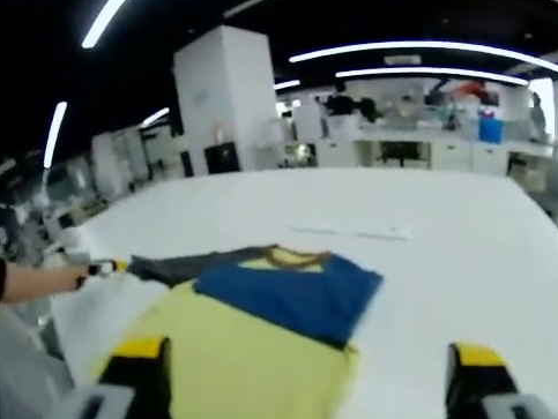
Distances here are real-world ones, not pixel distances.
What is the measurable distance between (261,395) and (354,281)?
8.89 inches

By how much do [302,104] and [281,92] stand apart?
13.468 feet

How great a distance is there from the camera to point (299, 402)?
0.193 metres

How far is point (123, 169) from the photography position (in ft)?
16.006

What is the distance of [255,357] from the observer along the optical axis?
0.861 feet

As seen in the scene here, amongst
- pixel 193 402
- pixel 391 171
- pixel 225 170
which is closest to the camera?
pixel 193 402

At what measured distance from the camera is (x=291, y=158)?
3.267m

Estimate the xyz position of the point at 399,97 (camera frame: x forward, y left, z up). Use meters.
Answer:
(5.249, -2.990, 2.972)

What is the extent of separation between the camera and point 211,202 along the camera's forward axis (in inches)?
37.58

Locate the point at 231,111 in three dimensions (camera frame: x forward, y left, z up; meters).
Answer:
(2.689, 0.576, 1.165)

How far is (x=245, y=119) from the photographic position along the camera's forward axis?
2862 millimetres

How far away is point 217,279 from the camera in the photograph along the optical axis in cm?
42.8

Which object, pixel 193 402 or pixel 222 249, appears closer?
pixel 193 402

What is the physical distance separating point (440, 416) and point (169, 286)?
497mm

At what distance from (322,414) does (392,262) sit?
29.2 cm

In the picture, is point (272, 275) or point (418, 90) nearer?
point (272, 275)

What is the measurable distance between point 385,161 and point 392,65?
12.291 ft

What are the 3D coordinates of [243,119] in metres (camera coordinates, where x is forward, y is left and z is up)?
(2.824, 0.452, 1.105)

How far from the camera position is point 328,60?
511.5 centimetres

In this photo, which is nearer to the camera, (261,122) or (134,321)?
(134,321)

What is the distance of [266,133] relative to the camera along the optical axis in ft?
9.203

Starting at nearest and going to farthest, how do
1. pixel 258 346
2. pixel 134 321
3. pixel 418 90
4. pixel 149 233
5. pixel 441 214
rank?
pixel 258 346
pixel 134 321
pixel 441 214
pixel 149 233
pixel 418 90

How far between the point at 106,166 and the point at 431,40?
7217mm
